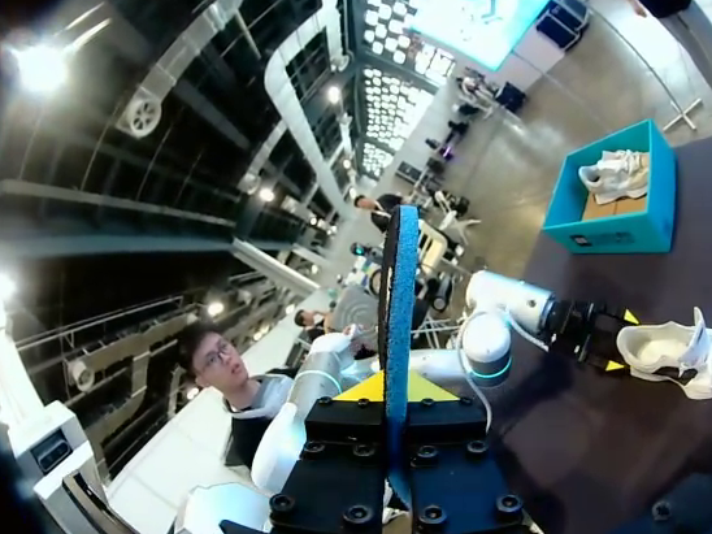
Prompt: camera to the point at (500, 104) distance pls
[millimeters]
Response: approx. 4465 millimeters

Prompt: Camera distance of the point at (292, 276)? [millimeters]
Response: approx. 6692 millimeters

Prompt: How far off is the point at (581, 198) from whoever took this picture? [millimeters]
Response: approx. 632 millimeters

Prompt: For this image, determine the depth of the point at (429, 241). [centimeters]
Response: approx. 305.8 centimeters

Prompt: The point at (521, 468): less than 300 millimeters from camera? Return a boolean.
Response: false

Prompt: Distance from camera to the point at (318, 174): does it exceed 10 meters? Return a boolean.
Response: false

